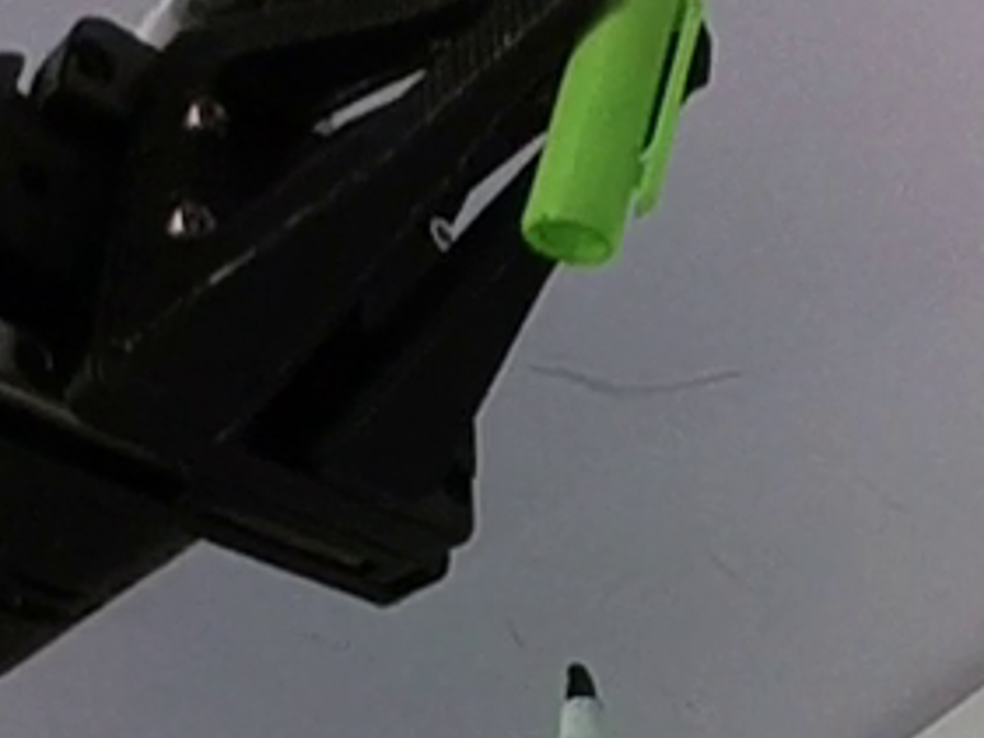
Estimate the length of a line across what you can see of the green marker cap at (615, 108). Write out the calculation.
Physical span: about 1.4 cm
Edges: (558, 92), (673, 125)
Span in pixels = sqrt((673 - 558)^2 + (125 - 92)^2) = 120 px
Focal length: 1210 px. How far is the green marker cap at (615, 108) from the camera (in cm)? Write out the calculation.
Depth = focal length * physical span / span in pixels = 1210 * 1.4 / 120 = 14.1 cm
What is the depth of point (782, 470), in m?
0.67
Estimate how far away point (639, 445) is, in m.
0.63
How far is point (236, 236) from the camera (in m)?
0.14
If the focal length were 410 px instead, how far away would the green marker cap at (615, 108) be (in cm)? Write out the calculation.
Depth = focal length * physical span / span in pixels = 410 * 1.4 / 120 = 4.8 cm
